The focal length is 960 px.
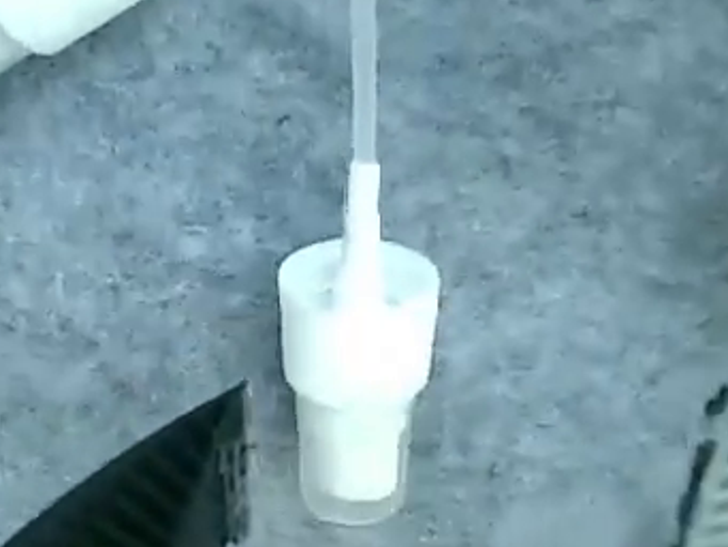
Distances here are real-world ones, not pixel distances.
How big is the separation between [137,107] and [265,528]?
77 millimetres

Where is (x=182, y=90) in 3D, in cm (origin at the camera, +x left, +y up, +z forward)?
(2.6, 2.6, 13.6)

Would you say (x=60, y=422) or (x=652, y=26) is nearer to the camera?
(x=652, y=26)

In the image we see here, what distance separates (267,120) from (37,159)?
3.5 cm

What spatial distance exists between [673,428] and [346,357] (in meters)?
0.06

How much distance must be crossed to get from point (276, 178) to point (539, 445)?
0.208 ft

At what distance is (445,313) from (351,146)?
0.03 metres

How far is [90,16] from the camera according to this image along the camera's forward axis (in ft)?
0.39

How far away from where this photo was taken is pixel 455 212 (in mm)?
146

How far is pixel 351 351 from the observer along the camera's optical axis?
131 millimetres

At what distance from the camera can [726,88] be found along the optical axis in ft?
0.46

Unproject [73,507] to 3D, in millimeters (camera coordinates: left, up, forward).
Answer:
(32, -25, 103)

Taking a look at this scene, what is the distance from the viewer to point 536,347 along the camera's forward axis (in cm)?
15.6

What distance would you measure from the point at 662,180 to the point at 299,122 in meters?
0.05

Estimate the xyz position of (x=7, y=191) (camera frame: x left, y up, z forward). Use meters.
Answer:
(0.054, 0.012, 0.142)

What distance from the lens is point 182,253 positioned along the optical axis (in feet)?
0.48

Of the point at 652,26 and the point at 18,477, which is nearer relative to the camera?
the point at 652,26

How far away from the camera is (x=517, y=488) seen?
0.548ft

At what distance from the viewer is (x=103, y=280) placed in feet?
0.49

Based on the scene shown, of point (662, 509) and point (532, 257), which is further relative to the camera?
point (662, 509)

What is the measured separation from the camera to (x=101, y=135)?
0.14 meters
